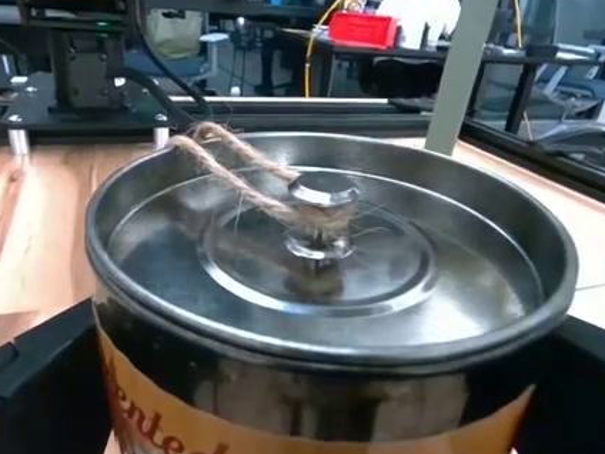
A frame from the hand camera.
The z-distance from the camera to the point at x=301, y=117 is 0.454 m.
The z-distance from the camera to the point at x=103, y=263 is 0.063 m.
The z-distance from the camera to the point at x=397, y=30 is 2.110 m.
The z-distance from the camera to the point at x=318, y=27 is 2.266 m.
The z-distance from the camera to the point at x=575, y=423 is 0.076 m.
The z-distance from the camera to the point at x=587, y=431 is 0.074 m.
